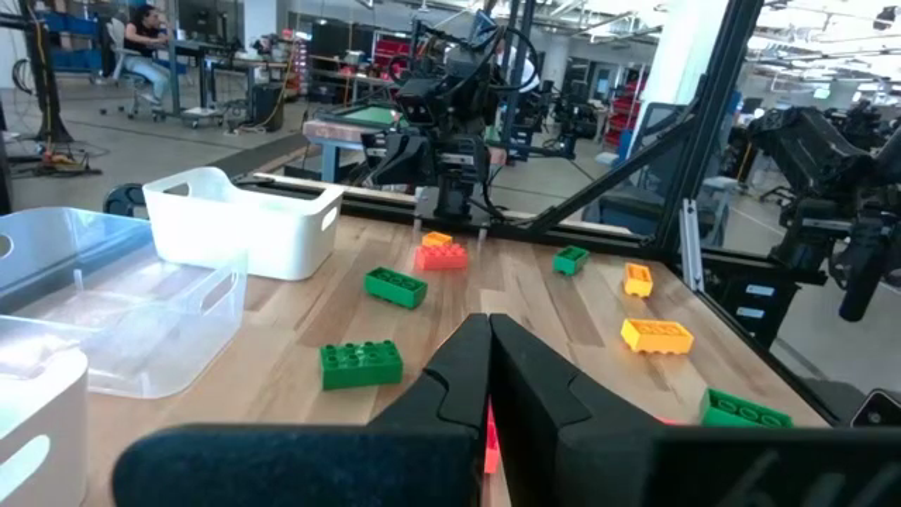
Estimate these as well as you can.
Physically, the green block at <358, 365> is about 2.5 in in length.
